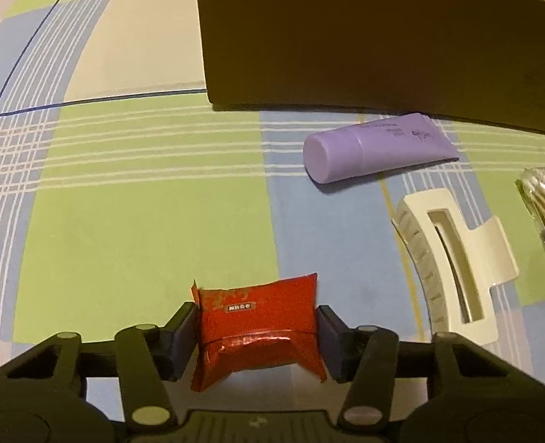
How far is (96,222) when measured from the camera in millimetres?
190

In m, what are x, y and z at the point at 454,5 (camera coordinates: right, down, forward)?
(0.101, -0.118, 0.155)

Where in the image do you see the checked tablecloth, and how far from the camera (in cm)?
(97, 207), 19.4 cm

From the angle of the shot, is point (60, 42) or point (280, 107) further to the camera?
point (60, 42)

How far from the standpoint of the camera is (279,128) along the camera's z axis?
0.229 meters

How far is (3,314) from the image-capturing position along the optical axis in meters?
0.158

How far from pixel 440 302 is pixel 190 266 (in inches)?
5.01

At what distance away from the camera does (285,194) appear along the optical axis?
206 mm

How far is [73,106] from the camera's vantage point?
0.229 meters

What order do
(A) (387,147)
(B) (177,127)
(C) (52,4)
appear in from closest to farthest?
(A) (387,147)
(B) (177,127)
(C) (52,4)

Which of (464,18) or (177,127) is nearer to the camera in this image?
(464,18)

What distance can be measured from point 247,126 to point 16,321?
0.184m

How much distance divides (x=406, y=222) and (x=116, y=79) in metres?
0.226

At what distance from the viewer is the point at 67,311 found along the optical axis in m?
0.164

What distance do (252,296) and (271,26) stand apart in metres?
0.139

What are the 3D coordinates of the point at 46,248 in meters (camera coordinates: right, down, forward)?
(-0.130, 0.016, 0.179)

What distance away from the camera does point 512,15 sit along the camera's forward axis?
6.03 inches

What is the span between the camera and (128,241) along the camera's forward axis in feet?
0.610
